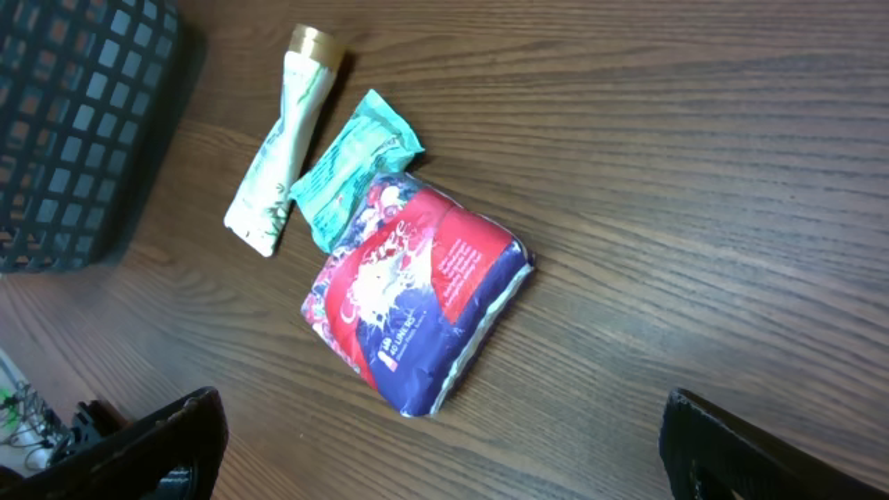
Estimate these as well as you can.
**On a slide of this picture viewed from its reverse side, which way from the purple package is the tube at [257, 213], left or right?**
right

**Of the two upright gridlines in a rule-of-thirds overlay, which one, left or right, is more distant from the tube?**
right

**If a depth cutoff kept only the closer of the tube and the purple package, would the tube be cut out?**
yes

